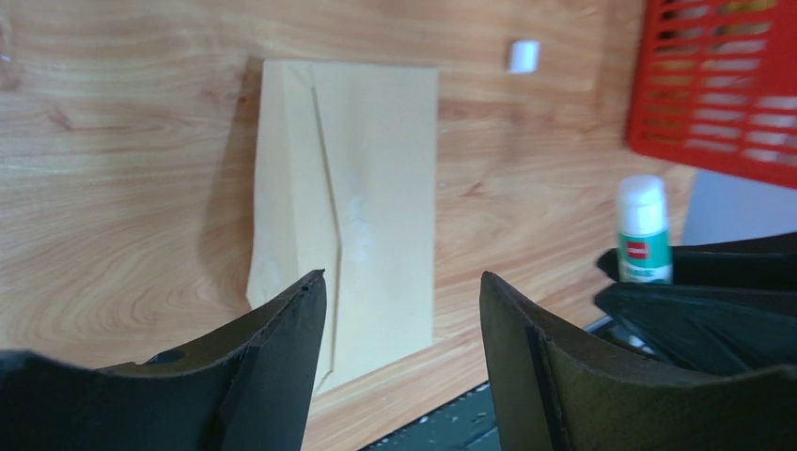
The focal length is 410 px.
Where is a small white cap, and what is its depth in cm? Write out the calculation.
Position in the image: (523, 55)
Endpoints: (523, 40), (523, 72)
Size in pixels = 72 - 40 = 32 px
Actual size ≈ 2.3 cm
Distance = focal length · actual size / size in pixels = 410 · 2.3 / 32 = 29.5 cm
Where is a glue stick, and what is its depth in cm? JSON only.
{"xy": [643, 225], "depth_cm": 15.9}
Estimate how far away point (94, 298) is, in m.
0.192
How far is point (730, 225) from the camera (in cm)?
66.5
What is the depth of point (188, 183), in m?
0.205
